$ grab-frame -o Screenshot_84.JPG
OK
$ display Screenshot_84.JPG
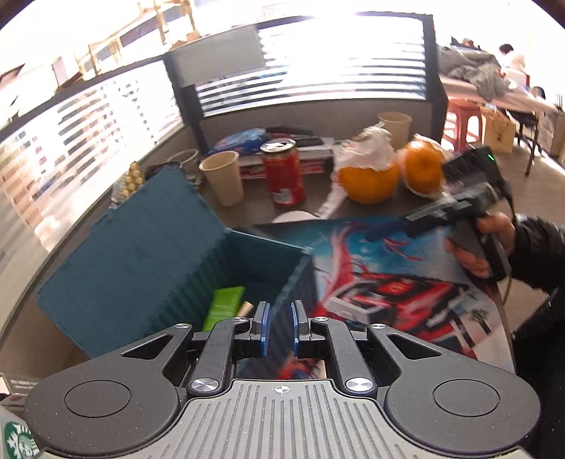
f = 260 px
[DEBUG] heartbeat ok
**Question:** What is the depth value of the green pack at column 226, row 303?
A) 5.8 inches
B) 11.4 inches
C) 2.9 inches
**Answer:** B

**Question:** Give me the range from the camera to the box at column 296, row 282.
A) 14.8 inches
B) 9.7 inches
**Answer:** B

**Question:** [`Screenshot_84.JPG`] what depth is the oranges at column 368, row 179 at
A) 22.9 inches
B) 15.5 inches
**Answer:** B

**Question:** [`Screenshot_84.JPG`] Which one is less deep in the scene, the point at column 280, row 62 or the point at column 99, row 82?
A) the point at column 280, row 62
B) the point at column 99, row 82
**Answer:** B

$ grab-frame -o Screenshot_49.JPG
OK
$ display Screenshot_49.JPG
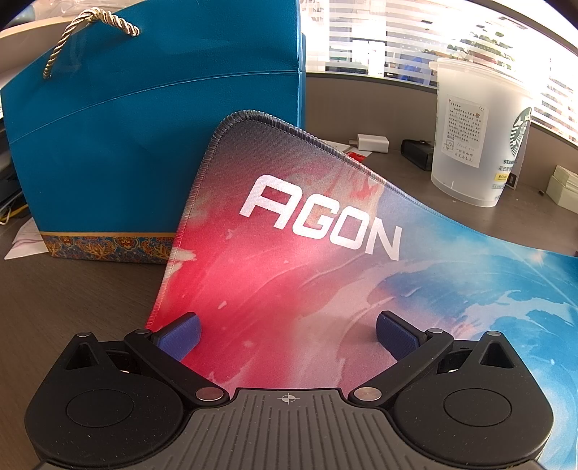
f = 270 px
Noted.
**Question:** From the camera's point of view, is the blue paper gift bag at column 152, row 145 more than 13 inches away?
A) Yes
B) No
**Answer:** B

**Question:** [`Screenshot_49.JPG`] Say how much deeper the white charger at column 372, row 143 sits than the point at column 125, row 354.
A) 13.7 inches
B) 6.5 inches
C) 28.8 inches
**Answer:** A

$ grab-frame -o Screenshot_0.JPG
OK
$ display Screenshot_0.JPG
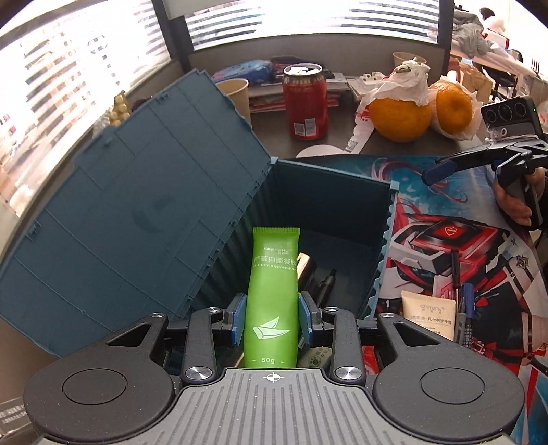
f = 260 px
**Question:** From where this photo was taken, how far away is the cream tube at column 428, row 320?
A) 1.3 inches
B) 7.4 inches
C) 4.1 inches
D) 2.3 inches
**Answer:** B

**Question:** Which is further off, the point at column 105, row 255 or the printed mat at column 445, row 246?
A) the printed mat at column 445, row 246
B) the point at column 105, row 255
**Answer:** A

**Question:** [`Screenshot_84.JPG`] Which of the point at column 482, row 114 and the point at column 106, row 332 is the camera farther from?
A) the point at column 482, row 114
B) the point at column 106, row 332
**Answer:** A

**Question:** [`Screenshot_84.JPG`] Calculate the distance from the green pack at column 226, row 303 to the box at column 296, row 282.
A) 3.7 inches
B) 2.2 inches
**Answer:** A

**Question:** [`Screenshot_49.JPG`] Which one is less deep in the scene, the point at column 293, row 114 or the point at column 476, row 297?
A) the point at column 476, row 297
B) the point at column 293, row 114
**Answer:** B

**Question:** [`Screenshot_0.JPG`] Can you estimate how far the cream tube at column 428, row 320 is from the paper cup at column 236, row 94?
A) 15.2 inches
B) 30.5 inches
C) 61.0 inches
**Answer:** A

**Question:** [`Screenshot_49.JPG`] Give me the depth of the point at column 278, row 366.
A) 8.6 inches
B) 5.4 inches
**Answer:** B

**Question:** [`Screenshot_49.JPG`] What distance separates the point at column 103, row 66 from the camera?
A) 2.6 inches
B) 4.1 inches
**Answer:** B

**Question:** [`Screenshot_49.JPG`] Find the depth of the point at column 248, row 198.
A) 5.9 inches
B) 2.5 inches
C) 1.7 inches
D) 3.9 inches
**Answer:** A

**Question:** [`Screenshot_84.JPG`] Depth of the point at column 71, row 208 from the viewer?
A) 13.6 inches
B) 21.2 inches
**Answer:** A

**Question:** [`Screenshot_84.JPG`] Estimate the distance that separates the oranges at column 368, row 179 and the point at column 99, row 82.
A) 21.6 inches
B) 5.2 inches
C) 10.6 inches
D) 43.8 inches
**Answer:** A

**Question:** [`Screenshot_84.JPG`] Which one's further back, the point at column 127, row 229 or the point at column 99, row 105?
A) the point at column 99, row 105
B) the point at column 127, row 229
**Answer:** A

